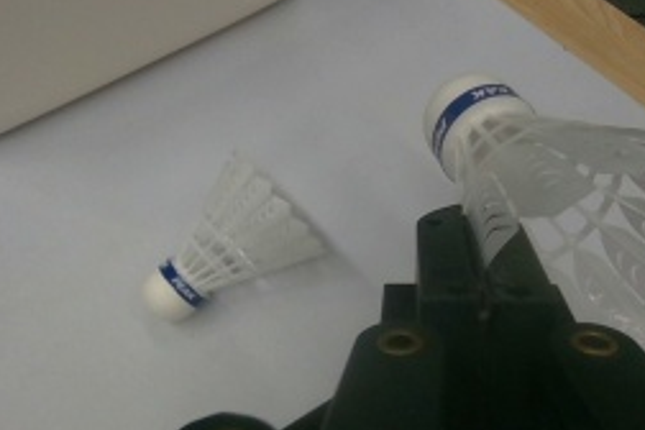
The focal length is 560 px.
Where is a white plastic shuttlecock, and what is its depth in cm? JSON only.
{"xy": [252, 239], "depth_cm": 24.3}
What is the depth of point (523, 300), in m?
0.079
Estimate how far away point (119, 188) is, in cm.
29.4
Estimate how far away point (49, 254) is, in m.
0.272
